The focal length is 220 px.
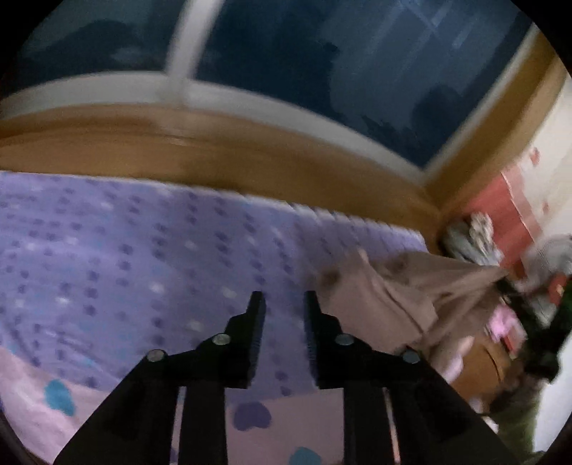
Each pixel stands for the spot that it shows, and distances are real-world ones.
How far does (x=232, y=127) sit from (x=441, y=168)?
1.901 ft

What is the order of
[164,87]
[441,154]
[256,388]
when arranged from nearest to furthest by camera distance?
[256,388] < [164,87] < [441,154]

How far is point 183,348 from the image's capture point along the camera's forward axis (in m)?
0.184

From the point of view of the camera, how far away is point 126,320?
0.561 ft

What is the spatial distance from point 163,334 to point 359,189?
0.388m

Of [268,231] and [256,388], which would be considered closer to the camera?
[256,388]

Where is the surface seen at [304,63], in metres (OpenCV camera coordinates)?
(0.034, -0.293, 0.275)

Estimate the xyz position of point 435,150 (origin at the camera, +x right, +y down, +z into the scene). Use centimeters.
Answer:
(41.0, -24.5, 45.5)

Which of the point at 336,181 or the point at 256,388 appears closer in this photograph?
the point at 256,388

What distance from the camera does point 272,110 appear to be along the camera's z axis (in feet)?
1.116

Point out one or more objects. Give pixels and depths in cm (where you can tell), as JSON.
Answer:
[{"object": "bed", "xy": [125, 250], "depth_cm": 20.9}, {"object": "crumpled beige garment", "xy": [393, 297]}]

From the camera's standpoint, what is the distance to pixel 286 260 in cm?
30.1

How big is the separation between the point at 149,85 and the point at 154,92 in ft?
0.056

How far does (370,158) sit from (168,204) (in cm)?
43.4

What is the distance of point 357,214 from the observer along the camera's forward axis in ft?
1.429

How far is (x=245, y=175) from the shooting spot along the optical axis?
316 millimetres

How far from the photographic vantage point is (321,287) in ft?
0.945

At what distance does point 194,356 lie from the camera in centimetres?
6.9
